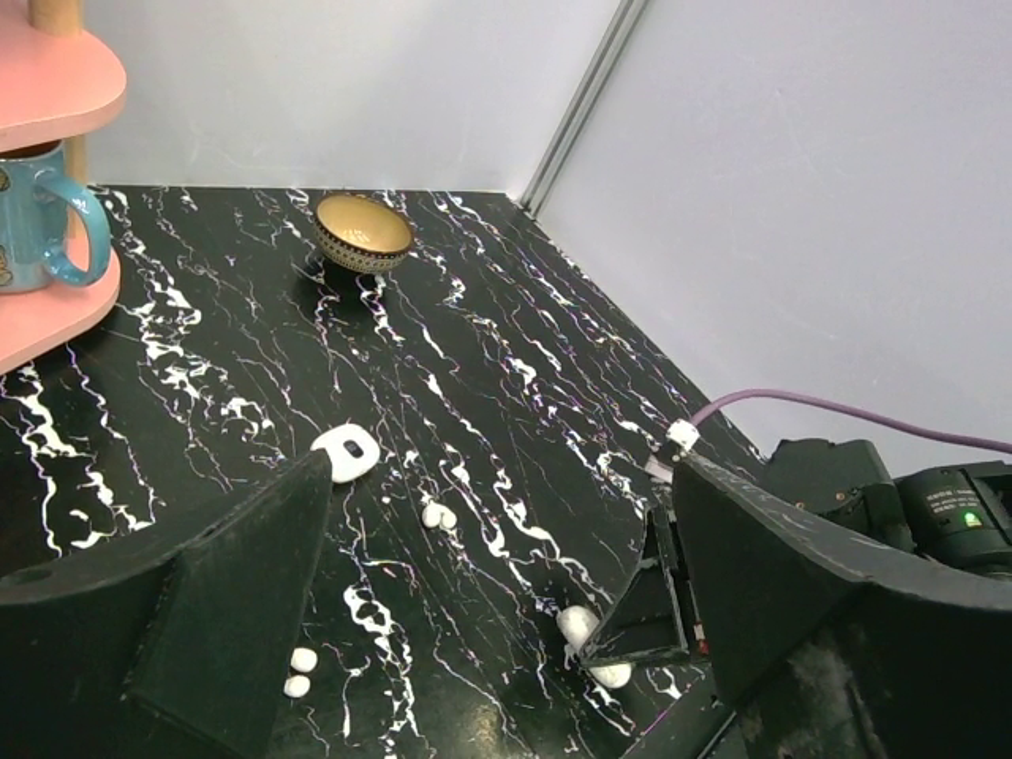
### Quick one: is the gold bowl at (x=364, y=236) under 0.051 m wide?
No

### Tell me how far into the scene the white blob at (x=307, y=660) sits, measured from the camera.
The camera is 38.8 cm from the white blob at (x=307, y=660).

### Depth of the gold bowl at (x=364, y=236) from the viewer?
It's about 68.7 cm away.

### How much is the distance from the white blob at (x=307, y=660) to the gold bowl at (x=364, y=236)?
That's roughly 45.4 cm.

